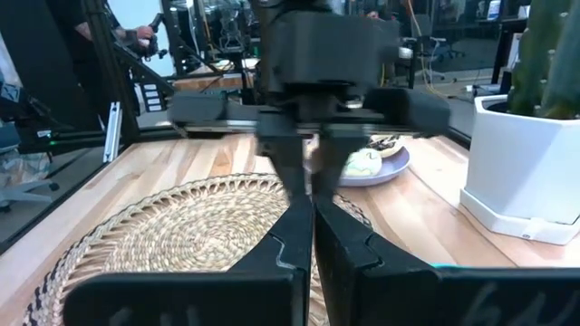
Prompt: Should you shift left or right to be lined up with the purple plate at (395,163)?
Response: right

Prompt: Tell me the along-axis distance from the gripper's tips to the purple plate at (395,163). Report lengths in millimetres.
Response: 372 millimeters

